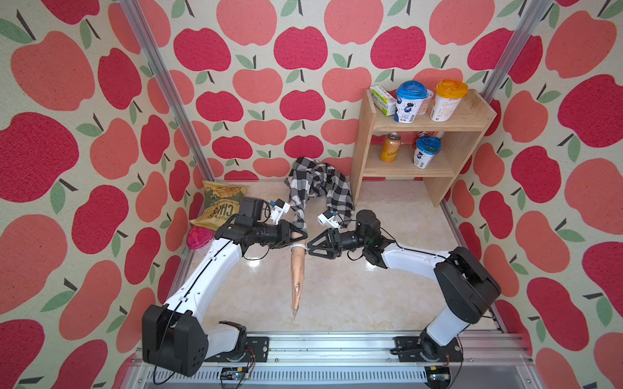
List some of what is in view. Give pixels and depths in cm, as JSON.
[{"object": "small white pink cup", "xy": [422, 108], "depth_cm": 83.4}, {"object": "wooden two-tier shelf", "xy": [421, 147], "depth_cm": 91.8}, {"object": "orange soda can", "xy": [390, 148], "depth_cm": 94.2}, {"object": "green white carton box", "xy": [384, 100], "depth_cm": 83.4}, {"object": "pink lid container", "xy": [197, 237], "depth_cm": 90.7}]
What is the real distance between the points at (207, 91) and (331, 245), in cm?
75.7
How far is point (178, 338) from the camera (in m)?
0.395
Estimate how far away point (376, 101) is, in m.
0.868
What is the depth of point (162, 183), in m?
0.891
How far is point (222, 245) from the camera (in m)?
0.534
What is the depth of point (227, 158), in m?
1.169
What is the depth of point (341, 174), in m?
1.188
